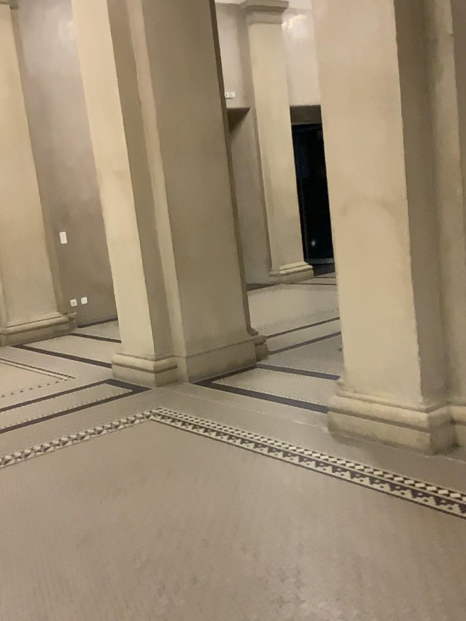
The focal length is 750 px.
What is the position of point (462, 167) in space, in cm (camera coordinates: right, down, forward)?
(116, -72, 379)

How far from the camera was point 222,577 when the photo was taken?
2767 millimetres

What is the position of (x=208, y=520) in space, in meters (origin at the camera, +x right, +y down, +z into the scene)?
(-0.11, 0.92, 3.26)

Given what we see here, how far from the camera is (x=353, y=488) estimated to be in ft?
11.3

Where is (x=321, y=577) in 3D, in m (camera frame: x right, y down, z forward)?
(0.32, 0.96, 2.70)

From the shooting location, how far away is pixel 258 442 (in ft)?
13.8

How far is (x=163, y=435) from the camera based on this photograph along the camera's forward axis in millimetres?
4528

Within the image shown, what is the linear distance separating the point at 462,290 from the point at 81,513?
2.19 metres

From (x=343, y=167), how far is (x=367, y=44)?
63 cm

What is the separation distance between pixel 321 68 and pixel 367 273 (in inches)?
43.8

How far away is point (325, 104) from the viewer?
4.02 m

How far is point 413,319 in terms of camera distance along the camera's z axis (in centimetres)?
383

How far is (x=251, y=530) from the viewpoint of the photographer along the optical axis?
10.2ft

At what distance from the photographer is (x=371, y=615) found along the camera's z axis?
242 cm

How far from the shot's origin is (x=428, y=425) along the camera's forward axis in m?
3.92
